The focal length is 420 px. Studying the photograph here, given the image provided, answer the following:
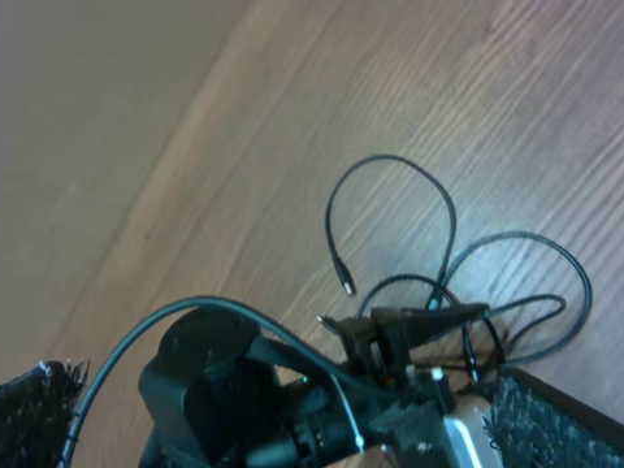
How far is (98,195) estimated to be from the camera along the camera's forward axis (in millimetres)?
685

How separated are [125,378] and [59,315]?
0.219 meters

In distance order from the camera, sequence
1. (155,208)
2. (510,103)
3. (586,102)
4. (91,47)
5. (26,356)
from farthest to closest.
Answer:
(26,356)
(155,208)
(91,47)
(510,103)
(586,102)

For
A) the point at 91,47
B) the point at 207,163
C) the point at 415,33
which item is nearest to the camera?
the point at 415,33

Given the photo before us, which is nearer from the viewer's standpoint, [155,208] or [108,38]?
[108,38]

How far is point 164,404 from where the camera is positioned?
0.669ft

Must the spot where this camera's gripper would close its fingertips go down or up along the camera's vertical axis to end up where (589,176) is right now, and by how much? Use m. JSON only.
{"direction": "up", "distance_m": 0.086}

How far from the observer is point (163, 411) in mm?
207

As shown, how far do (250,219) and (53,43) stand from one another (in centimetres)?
33.9

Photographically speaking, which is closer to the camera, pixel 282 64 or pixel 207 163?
pixel 282 64

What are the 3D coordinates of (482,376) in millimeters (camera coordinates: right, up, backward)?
(161, -135, -408)

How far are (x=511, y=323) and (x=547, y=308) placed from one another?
0.033 meters

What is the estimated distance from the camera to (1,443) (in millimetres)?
66

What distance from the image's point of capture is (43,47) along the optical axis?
51.6 centimetres

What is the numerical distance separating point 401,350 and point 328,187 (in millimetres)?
298

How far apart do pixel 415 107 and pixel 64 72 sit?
0.462 m

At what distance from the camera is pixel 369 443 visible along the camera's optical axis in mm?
260

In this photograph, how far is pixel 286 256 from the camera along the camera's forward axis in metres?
0.546

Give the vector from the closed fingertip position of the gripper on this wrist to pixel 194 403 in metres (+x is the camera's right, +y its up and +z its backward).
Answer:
(-0.052, -0.048, -0.108)

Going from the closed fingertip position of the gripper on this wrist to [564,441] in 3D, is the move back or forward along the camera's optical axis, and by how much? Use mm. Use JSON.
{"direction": "back", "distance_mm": 22}

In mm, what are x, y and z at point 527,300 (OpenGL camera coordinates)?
(198, -62, -399)

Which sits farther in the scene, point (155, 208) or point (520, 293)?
point (155, 208)

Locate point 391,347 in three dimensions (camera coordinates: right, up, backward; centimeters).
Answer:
(4.9, -7.0, -26.2)

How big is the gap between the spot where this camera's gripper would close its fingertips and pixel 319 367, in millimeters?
170

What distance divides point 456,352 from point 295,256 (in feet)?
0.720

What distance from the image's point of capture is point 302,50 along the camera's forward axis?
587 millimetres

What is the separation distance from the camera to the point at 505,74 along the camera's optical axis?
1.445ft
